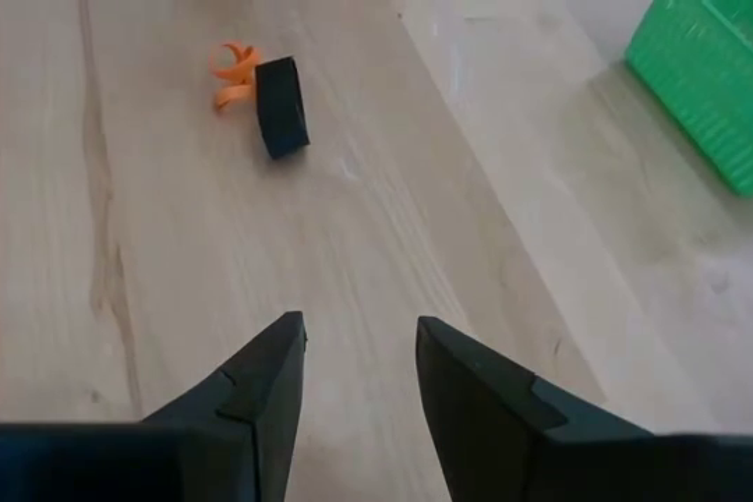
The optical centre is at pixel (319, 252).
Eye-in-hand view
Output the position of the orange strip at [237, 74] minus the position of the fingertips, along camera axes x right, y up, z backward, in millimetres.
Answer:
(-55, 111, -124)
